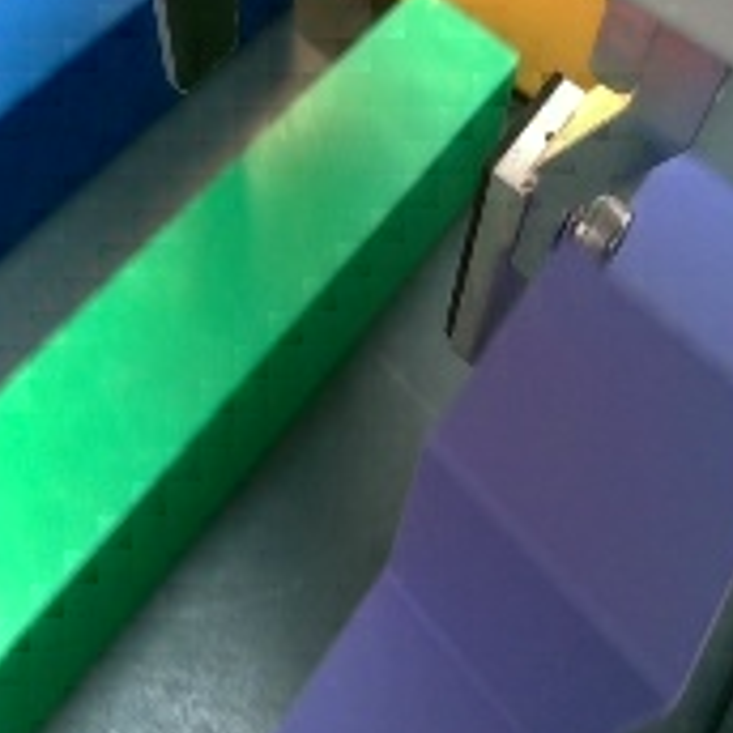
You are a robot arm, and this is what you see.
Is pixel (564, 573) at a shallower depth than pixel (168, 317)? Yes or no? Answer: Yes.
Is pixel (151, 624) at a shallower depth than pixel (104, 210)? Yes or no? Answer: Yes.
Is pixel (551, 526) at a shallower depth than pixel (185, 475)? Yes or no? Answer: Yes.
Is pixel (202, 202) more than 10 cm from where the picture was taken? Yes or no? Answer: Yes.
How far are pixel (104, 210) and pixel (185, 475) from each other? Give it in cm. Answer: ~9.2 cm.
